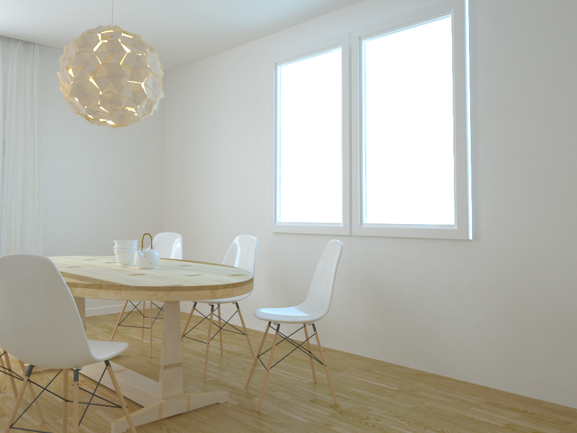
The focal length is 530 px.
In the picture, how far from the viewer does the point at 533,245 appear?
3.13 metres

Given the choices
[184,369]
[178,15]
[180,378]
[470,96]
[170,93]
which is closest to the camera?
[180,378]

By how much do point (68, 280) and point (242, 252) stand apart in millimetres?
1565

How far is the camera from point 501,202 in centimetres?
326

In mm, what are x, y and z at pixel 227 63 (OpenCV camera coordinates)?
(-617, -1541, 5265)

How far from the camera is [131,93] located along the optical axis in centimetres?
308

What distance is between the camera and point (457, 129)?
3.41 metres

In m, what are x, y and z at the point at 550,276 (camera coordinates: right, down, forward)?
(1.49, 0.34, 3.06)

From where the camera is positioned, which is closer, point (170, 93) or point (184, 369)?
point (184, 369)

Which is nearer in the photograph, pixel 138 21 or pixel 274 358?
pixel 274 358

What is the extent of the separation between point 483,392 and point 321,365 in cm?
108

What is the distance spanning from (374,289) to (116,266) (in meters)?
1.84

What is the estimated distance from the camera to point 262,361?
12.8 ft

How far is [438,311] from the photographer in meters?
3.58

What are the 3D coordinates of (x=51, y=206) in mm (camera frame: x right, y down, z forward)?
(-2348, -102, 5256)

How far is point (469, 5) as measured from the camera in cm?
339

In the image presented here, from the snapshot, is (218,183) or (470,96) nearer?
(470,96)

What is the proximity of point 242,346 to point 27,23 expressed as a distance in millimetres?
3312

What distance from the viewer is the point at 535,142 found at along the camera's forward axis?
10.2 ft

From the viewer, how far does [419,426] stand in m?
2.72

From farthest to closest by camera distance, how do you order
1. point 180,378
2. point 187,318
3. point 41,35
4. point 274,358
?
point 187,318 > point 41,35 > point 274,358 > point 180,378

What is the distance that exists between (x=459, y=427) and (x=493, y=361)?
0.74m

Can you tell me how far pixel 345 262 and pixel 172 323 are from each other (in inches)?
66.8
